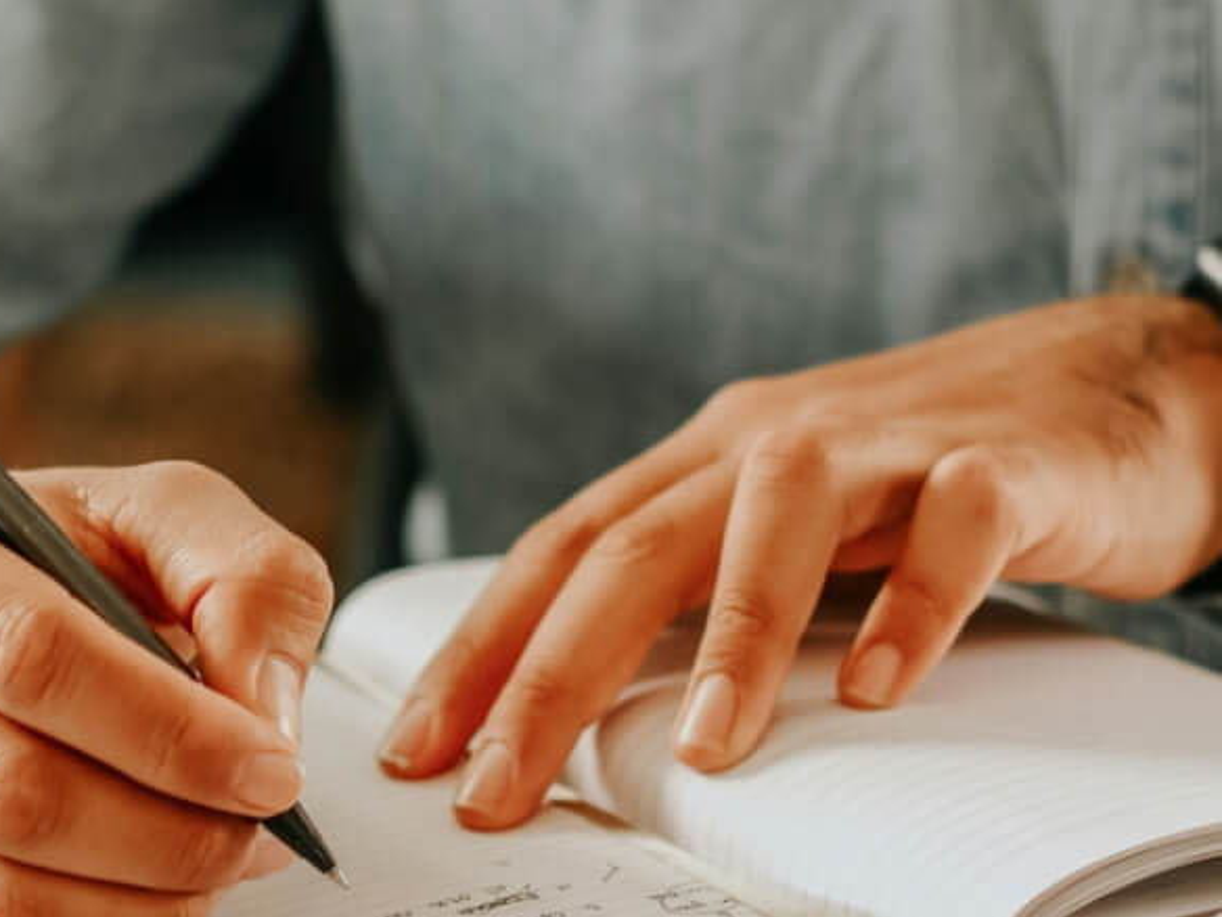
Along the camera's viewing axis, the shirt pocket at x=693, y=86 is 743 mm out.
Measured from the camera, the black pen at x=17, y=518 is 480 mm away.
